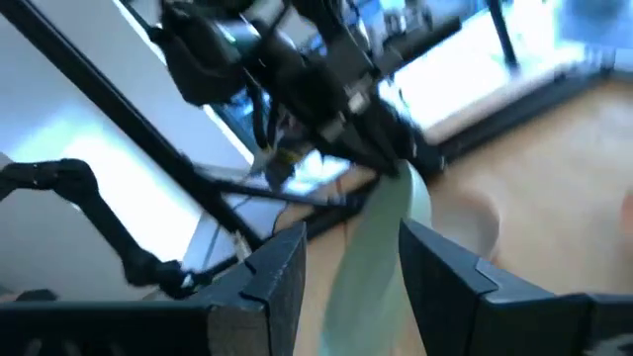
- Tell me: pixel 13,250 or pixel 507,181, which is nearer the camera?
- Pixel 507,181.
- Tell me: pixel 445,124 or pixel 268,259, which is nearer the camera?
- Pixel 268,259.
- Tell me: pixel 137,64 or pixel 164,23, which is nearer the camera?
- Pixel 164,23.
